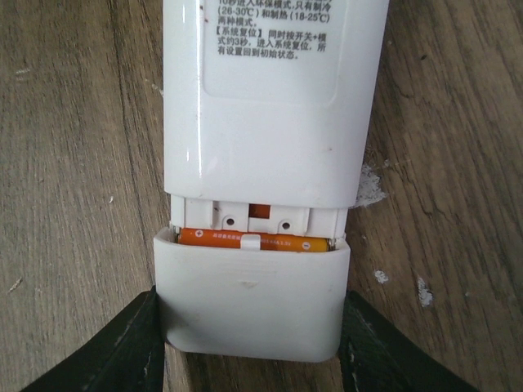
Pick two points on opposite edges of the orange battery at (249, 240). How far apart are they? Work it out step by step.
Actual span ≈ 4.1 cm
Opposite edges: (178, 236), (328, 245)
Span in the image = √((328 − 178)² + (245 − 236)²) = 150 px
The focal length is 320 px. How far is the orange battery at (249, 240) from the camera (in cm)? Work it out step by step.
Distance = focal length × actual span / span in the image = 320 × 4.1 / 150 = 8.7 cm
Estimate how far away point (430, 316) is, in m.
0.111
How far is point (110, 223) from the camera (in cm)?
11.0
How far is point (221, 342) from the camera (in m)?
0.088
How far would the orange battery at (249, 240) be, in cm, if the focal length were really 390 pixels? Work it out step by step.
Distance = focal length × actual span / span in the image = 390 × 4.1 / 150 = 10.7 cm
